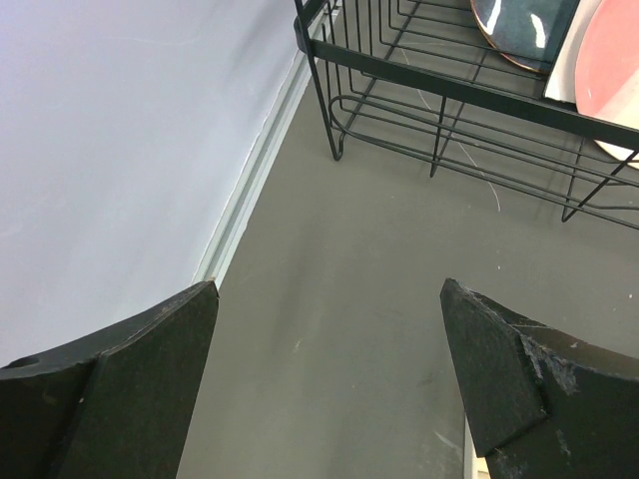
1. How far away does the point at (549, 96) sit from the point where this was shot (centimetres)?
Estimated at 37.1 centimetres.
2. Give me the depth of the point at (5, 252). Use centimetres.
Around 23.5 centimetres.
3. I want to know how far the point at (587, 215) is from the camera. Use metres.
Maybe 0.353 metres.
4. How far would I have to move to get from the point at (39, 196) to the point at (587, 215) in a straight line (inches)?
That's roughly 17.1 inches.
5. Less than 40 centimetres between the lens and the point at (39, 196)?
Yes
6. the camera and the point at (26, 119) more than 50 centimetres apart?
No
